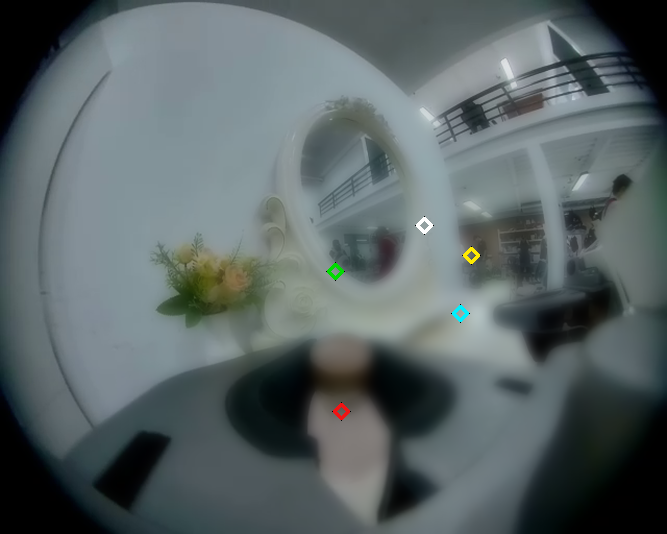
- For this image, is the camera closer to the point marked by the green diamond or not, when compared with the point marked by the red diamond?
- No.
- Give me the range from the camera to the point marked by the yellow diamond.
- 381.7 cm.
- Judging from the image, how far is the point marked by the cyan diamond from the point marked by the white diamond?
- 35.7 cm.
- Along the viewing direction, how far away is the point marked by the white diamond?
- 55.5 cm.
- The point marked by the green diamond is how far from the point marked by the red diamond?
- 30.0 cm.
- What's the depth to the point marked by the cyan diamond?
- 47.2 cm.
